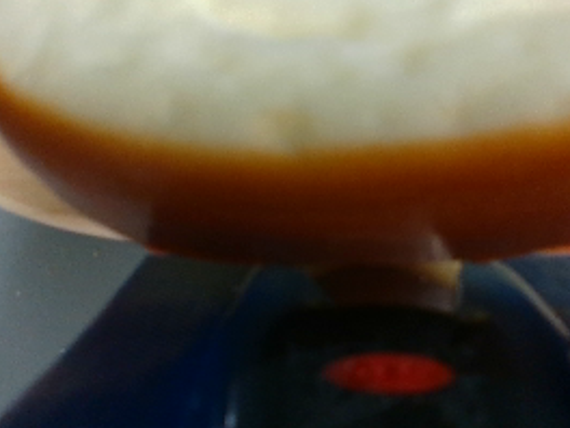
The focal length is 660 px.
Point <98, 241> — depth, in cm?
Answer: 12.8 cm
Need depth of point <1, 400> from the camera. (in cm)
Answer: 12.6 cm
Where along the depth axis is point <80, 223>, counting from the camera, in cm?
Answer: 11.9 cm
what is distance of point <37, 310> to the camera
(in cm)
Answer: 12.8 cm
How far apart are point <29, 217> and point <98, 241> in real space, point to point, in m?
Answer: 0.014 m
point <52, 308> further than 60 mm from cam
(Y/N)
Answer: Y
